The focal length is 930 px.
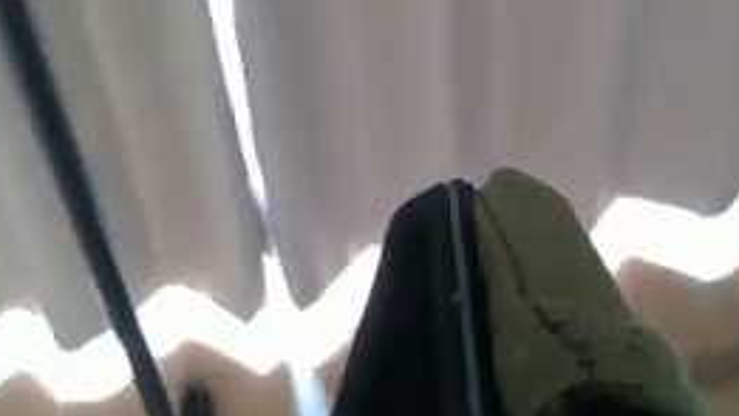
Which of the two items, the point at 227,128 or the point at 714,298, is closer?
the point at 227,128

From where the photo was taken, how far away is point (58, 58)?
0.87 metres

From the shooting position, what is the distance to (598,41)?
3.070 ft

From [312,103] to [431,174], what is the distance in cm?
16.6

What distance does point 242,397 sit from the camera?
3.537ft

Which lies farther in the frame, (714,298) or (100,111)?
(714,298)

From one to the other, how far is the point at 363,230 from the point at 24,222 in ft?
1.23

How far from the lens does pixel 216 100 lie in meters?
0.91

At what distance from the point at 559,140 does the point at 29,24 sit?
2.145 feet

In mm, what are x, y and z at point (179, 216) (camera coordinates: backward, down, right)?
(-1023, 10, -208)

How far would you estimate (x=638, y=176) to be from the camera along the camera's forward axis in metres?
1.11

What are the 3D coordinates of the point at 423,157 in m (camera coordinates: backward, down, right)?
(-1.006, -0.055, 0.060)

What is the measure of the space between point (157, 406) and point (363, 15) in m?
0.41

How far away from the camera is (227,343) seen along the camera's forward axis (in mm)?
1128

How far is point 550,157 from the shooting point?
1.07 meters

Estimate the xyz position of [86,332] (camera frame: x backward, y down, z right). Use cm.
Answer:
(-109.8, 14.9, -33.5)

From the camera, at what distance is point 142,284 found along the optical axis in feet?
3.60

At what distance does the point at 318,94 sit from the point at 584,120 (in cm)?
29.7

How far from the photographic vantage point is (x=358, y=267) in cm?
113.2

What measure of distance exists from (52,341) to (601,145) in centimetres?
68.4
